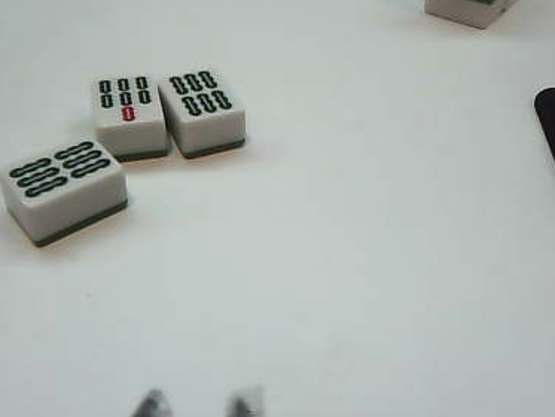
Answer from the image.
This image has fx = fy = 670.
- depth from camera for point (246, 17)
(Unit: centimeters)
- Around 44.5 centimeters
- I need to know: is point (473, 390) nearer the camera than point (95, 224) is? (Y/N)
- Y
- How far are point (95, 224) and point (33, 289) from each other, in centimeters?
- Around 4.1 centimeters
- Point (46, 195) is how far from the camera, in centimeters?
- Around 27.3 centimeters
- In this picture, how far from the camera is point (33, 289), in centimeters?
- Around 26.7 centimeters
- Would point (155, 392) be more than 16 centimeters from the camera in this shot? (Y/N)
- Y
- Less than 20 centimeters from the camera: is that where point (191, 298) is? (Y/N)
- N
